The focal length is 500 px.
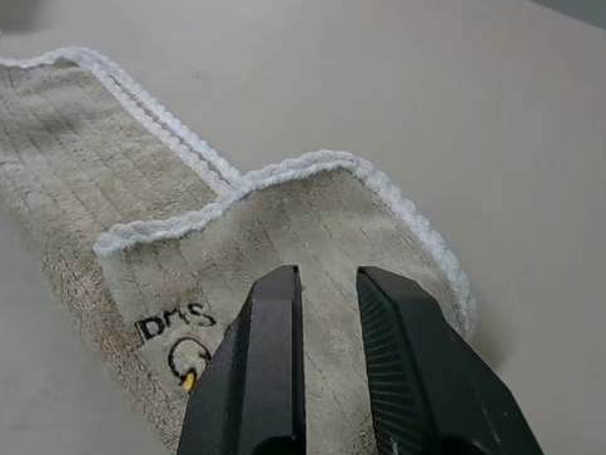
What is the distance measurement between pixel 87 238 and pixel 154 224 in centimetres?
3.9

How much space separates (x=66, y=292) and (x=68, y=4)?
12.41 inches

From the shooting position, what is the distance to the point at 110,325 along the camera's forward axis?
7.13 inches

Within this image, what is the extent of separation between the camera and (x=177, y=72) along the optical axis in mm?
334

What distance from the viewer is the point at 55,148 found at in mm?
253

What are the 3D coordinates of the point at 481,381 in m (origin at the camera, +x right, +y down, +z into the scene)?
(0.024, 0.021, 0.067)

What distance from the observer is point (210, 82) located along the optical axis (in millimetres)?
329

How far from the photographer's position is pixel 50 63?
321 millimetres

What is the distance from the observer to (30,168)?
0.783ft

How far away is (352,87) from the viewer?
1.119 ft

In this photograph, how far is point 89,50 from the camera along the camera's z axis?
0.333 meters

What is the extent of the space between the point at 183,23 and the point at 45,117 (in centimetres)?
16.6

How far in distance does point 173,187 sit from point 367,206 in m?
0.098

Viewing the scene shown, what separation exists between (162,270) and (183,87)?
178 millimetres

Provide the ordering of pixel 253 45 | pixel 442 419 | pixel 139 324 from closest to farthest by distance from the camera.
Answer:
pixel 442 419
pixel 139 324
pixel 253 45

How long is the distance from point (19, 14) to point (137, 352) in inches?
13.63

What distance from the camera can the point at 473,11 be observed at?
44.7 cm

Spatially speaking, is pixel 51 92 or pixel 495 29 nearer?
pixel 51 92

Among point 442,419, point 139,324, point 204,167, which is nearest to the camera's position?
point 442,419

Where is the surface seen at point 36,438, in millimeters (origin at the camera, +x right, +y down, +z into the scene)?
(-95, 75, 170)

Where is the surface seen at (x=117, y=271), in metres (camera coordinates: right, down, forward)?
(-0.068, 0.016, 0.176)

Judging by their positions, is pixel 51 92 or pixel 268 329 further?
pixel 51 92
